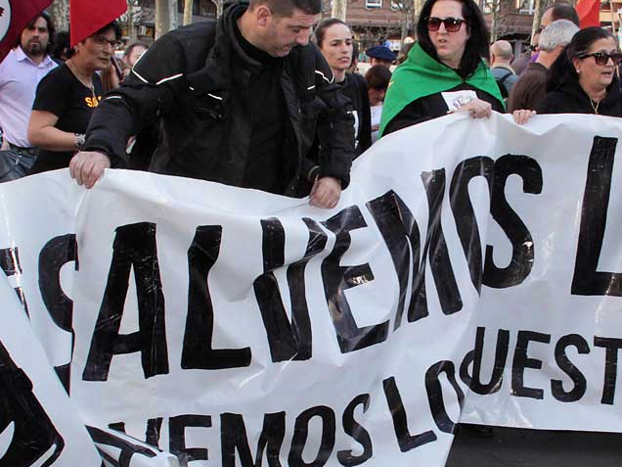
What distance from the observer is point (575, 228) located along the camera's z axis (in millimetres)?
4065

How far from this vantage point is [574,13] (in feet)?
26.4

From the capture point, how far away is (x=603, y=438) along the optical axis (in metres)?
4.21

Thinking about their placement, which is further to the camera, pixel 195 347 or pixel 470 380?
pixel 470 380

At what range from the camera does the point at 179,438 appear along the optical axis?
3.28 metres

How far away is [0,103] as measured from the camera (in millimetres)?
5616

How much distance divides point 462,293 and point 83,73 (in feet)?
7.64

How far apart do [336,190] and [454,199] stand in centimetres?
55

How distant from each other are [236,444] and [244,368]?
0.86 ft

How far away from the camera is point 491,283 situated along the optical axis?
403cm

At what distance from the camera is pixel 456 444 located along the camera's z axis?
13.6 ft

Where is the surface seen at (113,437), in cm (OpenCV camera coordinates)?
(-64, 67, 318)

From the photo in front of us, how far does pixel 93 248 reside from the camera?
3188 millimetres

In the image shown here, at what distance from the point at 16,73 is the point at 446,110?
266cm

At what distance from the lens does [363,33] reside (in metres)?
72.3

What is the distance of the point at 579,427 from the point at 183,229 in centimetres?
189

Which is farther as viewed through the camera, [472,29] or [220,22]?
[472,29]

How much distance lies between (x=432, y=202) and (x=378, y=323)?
59 cm

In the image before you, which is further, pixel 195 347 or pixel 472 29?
pixel 472 29

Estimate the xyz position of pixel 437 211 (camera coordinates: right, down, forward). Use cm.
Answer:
(51, -9, 387)

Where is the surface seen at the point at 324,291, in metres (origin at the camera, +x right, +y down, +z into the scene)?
(0.05, 0.21, 3.53)
